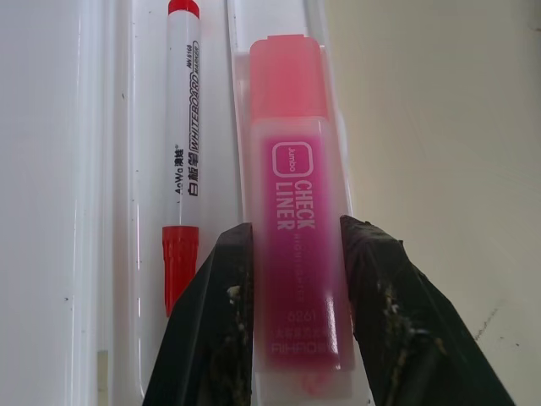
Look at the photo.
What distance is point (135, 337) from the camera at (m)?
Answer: 0.115 m
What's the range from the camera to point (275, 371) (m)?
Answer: 0.085 m
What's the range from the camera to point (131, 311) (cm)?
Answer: 11.6 cm
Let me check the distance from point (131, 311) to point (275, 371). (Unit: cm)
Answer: 5.9 cm
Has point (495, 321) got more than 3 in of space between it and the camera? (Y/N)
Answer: Y
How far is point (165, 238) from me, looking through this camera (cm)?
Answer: 11.3 cm
